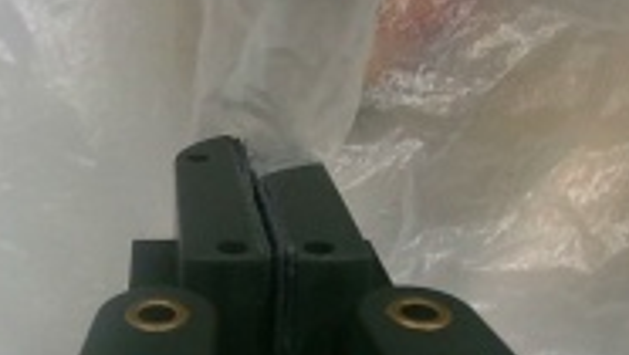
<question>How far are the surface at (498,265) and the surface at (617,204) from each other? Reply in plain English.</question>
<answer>The actual distance between the surface at (498,265) and the surface at (617,204) is close to 3.0 cm.</answer>
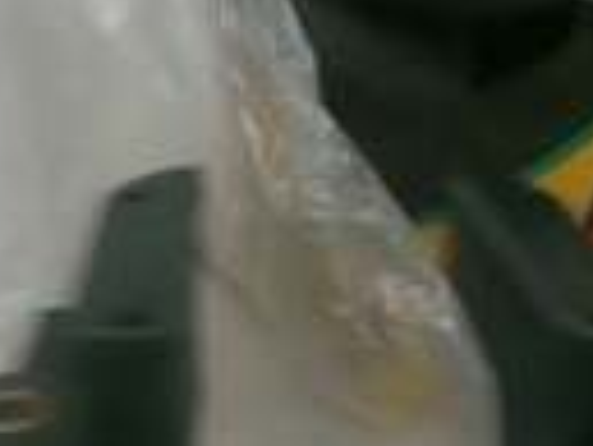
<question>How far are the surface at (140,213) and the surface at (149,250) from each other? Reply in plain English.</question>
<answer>The actual distance between the surface at (140,213) and the surface at (149,250) is close to 1.2 cm.</answer>
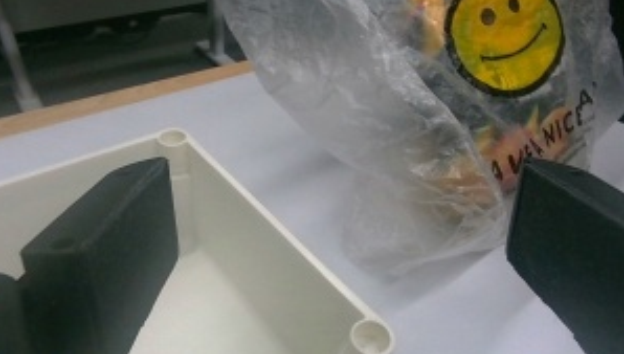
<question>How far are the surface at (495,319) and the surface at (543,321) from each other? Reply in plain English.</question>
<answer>The actual distance between the surface at (495,319) and the surface at (543,321) is close to 3.4 cm.</answer>
